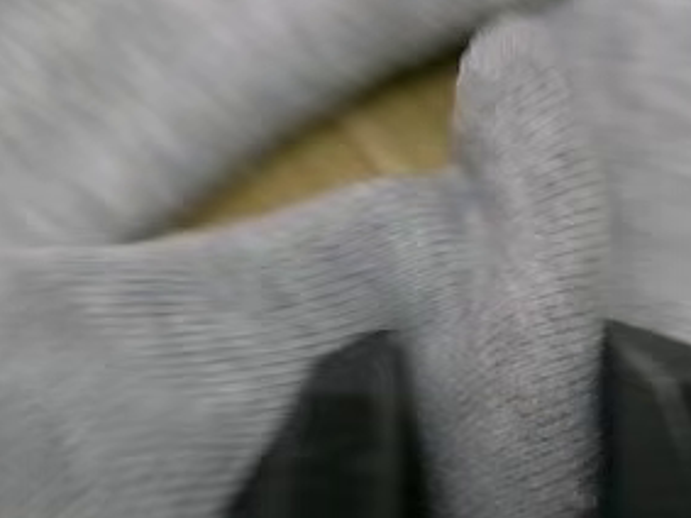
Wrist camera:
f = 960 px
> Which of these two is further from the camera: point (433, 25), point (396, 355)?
point (433, 25)
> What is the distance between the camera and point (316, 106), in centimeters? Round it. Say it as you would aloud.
twelve centimetres
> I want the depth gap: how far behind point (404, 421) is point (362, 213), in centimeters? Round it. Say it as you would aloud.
two centimetres
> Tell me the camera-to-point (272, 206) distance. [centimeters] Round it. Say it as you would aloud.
twelve centimetres
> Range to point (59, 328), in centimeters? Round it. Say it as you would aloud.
ten centimetres
